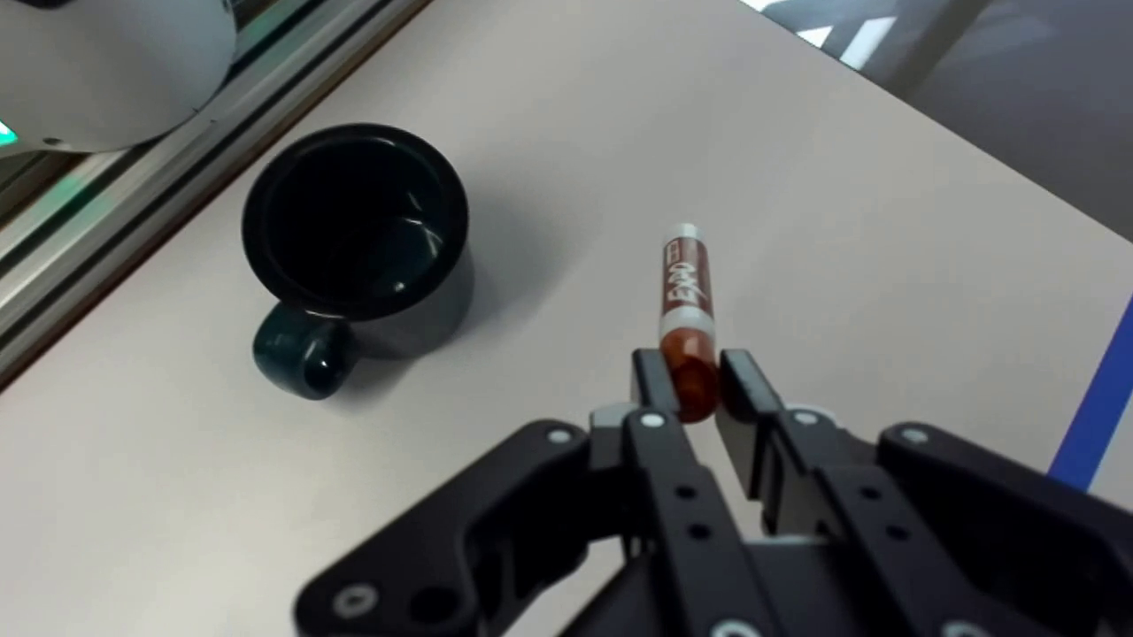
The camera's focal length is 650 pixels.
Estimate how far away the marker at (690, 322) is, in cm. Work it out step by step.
True size ≈ 1.5 cm
Edges: (660, 325), (715, 321)
Size in the image = √((715 - 660)² + (325 - 321)²) = 55 px
Depth = focal length × true size / size in the image = 650 × 1.5 / 55 = 17.7 cm
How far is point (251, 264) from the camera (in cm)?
29.4
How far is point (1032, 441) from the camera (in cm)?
38.4
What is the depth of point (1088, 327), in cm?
40.9
